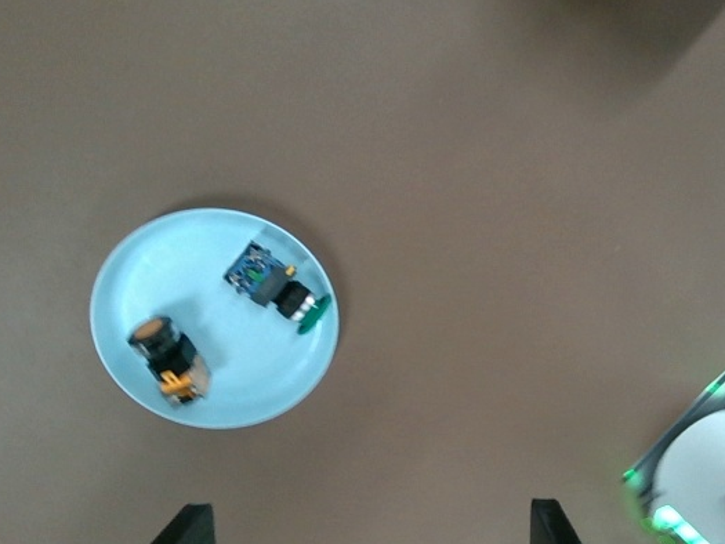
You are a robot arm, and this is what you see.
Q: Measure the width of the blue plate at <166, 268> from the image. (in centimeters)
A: 18.6 cm.
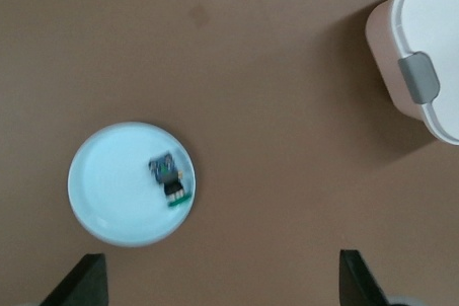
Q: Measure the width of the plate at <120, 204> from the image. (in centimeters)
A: 18.4 cm.
